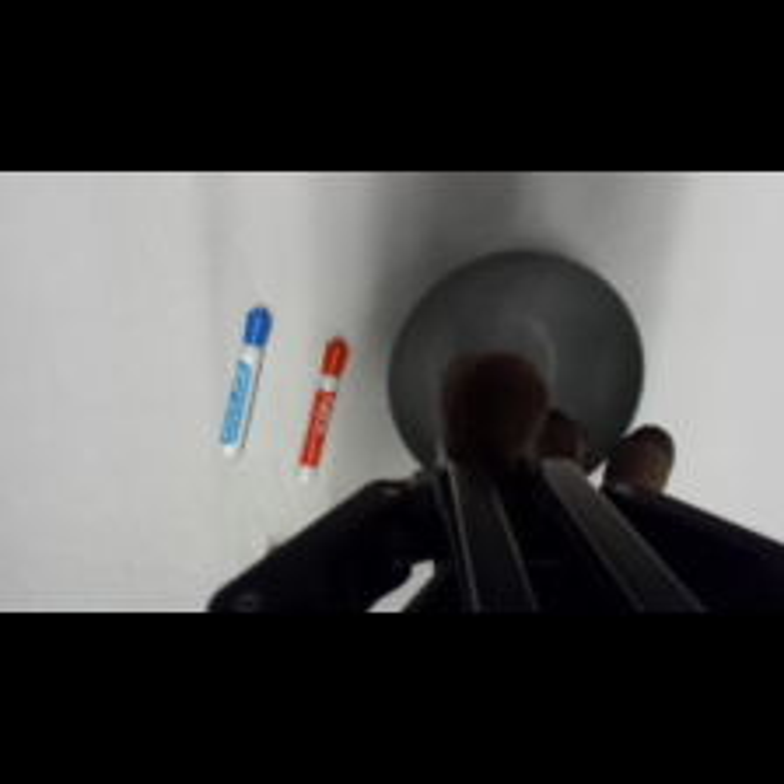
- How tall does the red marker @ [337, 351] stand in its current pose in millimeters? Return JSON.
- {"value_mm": 16}
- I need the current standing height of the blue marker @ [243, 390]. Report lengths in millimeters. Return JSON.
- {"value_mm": 15}
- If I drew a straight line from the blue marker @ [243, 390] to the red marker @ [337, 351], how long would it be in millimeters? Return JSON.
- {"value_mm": 83}
